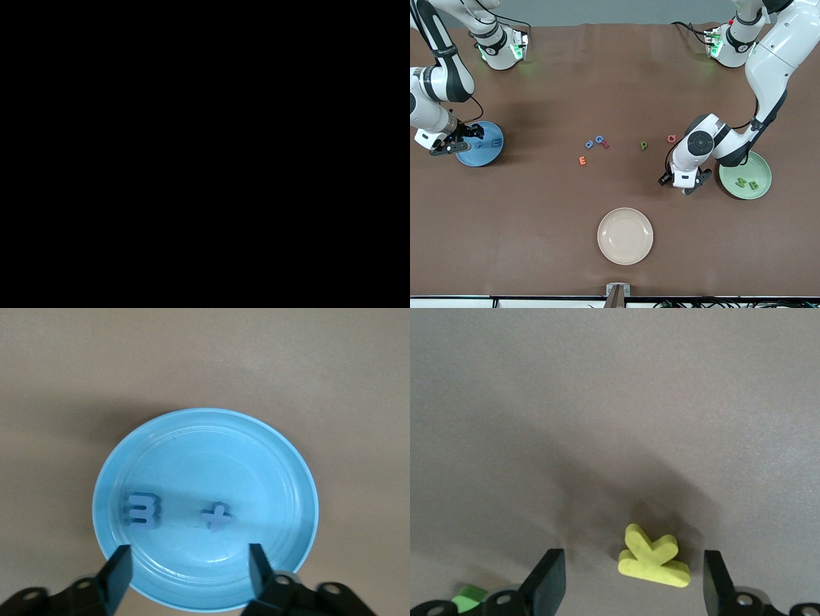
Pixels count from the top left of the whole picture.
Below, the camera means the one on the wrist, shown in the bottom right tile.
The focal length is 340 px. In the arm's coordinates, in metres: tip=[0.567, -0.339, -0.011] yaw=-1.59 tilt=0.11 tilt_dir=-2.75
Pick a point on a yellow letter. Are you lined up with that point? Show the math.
Yellow letter: pixel (652, 556)
Spot straight below the gripper: (633, 577)
Gap right in the image: about 0.009 m
Gap up in the image: about 0.016 m
Image right, in the arm's axes = (cos(yaw), sin(yaw)) = (cos(-1.59), sin(-1.59)) = (-0.019, -1.000)
Image up, in the arm's axes = (-sin(yaw), cos(yaw)) = (1.000, -0.019)
Move = gap right * image right + gap up * image up = 0.009 * (-0.019, -1.000) + 0.016 * (1.000, -0.019) = (0.016, -0.009) m
New position = tip + move = (0.567, -0.339) + (0.016, -0.009) = (0.583, -0.348) m
Length of the move = sqrt(0.016^2 + (-0.009)^2) = 0.018 m
Lined up (within 0.02 m)? 0.018 < 0.02, so yes
